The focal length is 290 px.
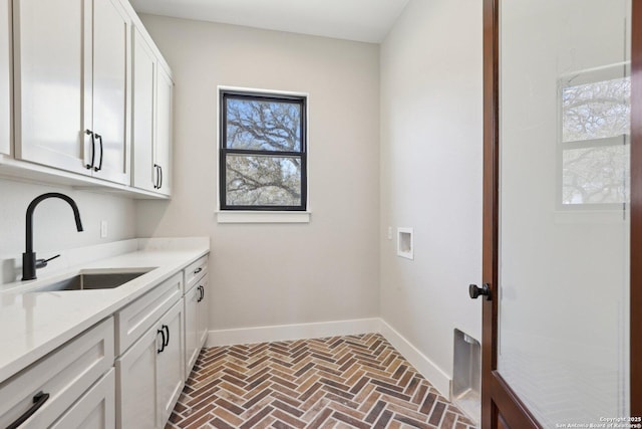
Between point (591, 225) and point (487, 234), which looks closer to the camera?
point (591, 225)

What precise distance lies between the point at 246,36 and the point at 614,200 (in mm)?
3176

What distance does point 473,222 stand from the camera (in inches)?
69.7

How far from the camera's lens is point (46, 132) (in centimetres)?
112

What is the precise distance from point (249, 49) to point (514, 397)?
3.28 metres

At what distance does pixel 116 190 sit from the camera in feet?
6.31

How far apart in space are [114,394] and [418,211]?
2180 millimetres

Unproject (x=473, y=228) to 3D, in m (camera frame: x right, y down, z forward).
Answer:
(0.94, 0.09, 1.77)

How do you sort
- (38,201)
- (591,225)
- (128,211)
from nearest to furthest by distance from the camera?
(591,225)
(38,201)
(128,211)

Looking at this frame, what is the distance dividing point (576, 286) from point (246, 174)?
2.72 m

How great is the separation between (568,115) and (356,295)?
262cm

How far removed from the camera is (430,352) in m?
2.22

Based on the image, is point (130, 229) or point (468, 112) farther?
point (130, 229)

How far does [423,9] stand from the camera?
2.34 metres

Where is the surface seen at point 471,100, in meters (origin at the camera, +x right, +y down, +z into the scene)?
(0.94, -0.71, 1.79)

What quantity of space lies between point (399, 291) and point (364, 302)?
0.55m

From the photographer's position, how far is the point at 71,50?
4.19 ft

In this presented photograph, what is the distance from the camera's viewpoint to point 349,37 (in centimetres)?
307

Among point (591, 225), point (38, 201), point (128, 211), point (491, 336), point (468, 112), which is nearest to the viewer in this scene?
point (591, 225)

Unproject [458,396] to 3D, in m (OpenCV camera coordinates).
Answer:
(0.94, 1.24, 1.97)

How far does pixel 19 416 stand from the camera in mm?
632

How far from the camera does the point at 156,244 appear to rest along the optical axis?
105 inches

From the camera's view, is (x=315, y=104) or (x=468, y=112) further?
(x=315, y=104)
